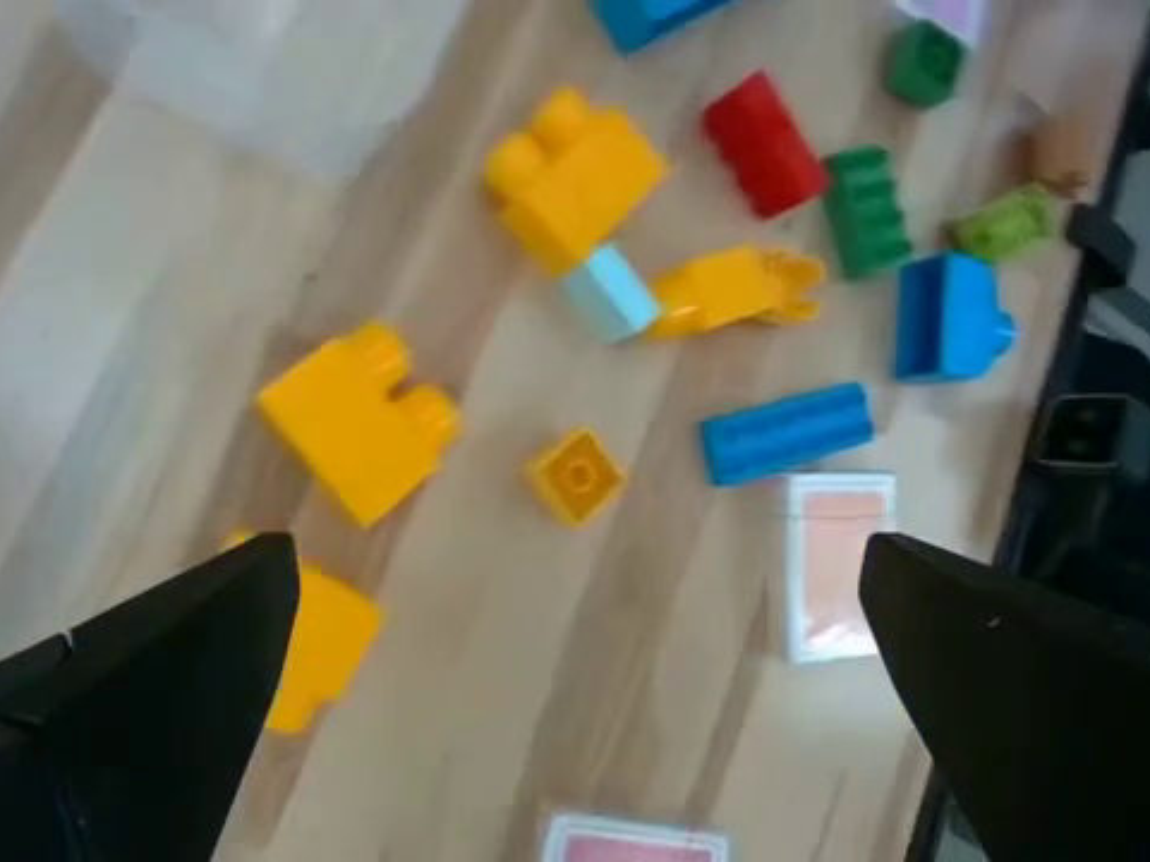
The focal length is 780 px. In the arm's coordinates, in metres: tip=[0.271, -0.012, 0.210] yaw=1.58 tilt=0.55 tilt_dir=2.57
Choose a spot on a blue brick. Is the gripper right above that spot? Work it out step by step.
Blue brick: at (782, 434)
Going straight down, the gripper lands at: (372, 537)
Error right in the image ≈ 0.197 m
Error up in the image ≈ 0.048 m
Image right, in the arm's axes = (cos(yaw), sin(yaw)) = (cos(1.58), sin(1.58)) = (-0.009, 1.000)
Image up, in the arm's axes = (-sin(yaw), cos(yaw)) = (-1.000, -0.009)
Move = error right * image right + error up * image up = 0.197 * (-0.009, 1.000) + 0.048 * (-1.000, -0.009) = (-0.050, 0.197) m
New position = tip + move = (0.271, -0.012) + (-0.050, 0.197) = (0.221, 0.185) m
Length of the move = sqrt((-0.050)^2 + 0.197^2) = 0.203 m
Lined up (within 0.02 m)? 0.203 >= 0.02, so no
